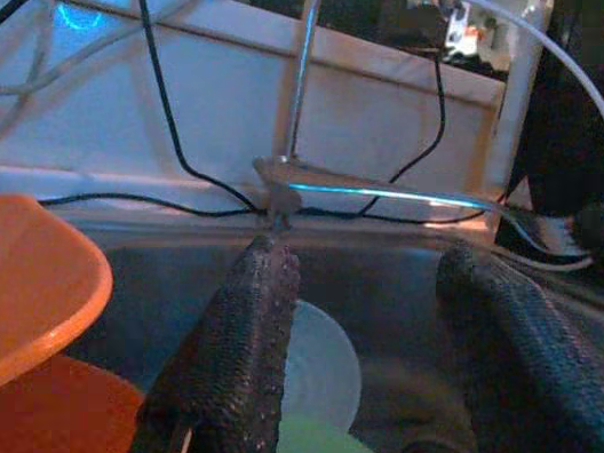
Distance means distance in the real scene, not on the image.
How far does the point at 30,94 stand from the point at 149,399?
19.07 inches

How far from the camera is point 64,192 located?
19.26 inches

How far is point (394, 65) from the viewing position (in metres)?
0.606

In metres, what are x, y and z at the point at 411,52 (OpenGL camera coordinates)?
(0.147, 0.236, -0.616)

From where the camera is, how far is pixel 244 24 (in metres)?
0.504

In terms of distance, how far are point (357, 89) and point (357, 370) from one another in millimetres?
358

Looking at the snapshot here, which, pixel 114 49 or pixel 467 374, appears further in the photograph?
pixel 114 49

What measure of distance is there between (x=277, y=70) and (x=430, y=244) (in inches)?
11.80

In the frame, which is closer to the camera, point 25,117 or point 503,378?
point 503,378

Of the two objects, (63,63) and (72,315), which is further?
(63,63)

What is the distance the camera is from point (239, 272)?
3.29 inches

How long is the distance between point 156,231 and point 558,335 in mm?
448

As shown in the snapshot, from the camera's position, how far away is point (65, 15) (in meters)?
0.442

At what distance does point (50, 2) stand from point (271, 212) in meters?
0.295

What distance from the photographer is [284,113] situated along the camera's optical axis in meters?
0.567

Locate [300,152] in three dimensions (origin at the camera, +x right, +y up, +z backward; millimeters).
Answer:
(-3, 96, -604)

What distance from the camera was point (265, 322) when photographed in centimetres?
7.2

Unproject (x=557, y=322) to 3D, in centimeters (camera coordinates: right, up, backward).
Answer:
(3.8, -1.4, -6.6)

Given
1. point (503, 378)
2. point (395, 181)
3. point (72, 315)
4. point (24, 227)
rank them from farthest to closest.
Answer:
point (395, 181) > point (24, 227) > point (72, 315) > point (503, 378)

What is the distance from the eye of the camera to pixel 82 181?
1.624ft

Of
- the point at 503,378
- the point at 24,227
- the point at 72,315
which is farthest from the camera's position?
the point at 24,227

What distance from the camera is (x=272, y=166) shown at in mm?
502

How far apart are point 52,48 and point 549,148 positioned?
1.824 ft
